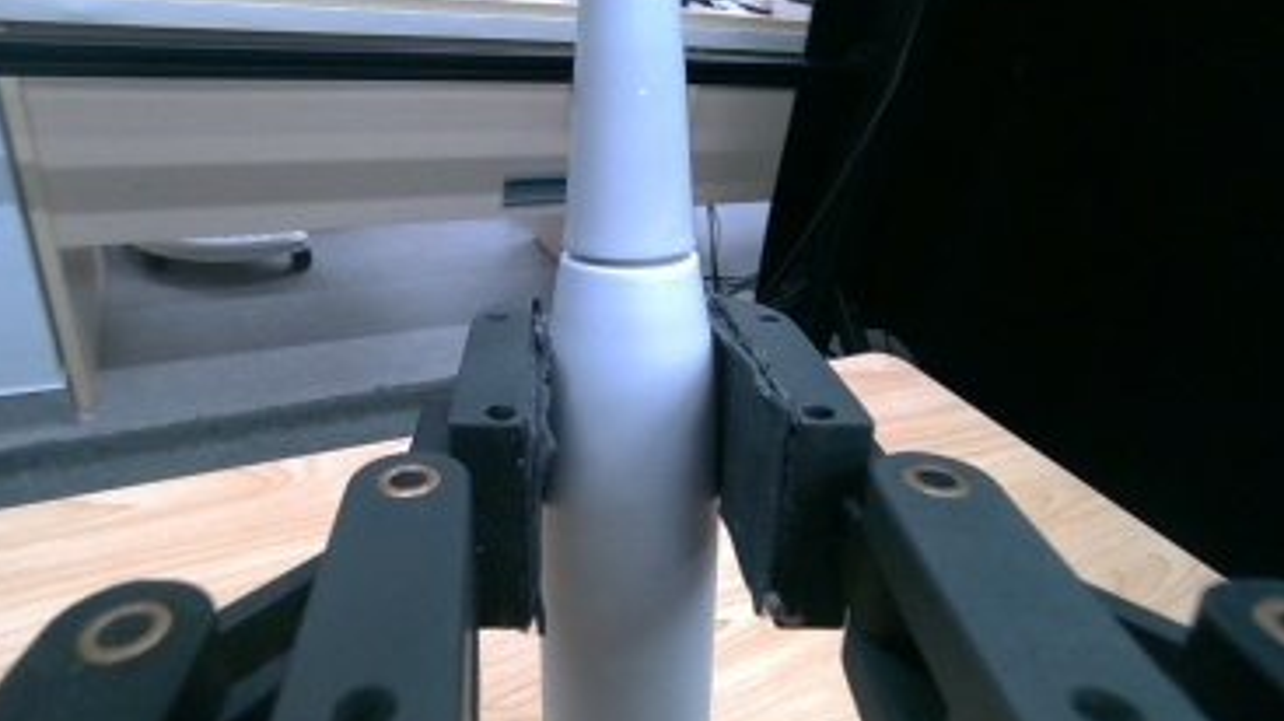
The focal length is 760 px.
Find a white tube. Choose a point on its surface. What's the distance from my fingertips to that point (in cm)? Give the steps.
Where the fingertips would meet: at (615, 362), depth ≈ 11.2 cm
White tube: at (631, 498), depth ≈ 9.2 cm
Ahead = object depth − fingertip depth = 9.2 − 11.2 = -2.0 cm
Right of the fingertips ≈ 0.0 cm
Down from the fingertips ≈ 1.5 cm
Total distance = √(ahead² + right² + down²) = √((-2.0)² + 0.0² + 1.5²) = 2.5 cm
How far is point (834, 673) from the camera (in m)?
0.36
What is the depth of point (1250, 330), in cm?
88.2
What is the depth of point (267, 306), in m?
1.65
